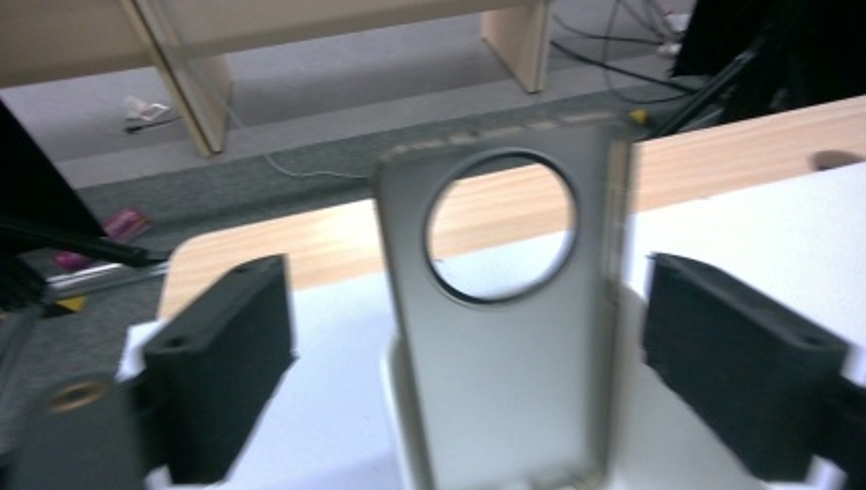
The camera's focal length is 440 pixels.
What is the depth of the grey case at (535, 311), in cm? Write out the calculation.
Real span ≈ 7.3 cm
Endpoints: (401, 333), (615, 299)
Span in pixels = √((615 − 401)² + (333 − 299)²) = 217 px
Depth = focal length × real span / span in pixels = 440 × 7.3 / 217 = 14.8 cm
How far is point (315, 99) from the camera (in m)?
1.767
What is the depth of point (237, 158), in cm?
152.5
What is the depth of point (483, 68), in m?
1.853
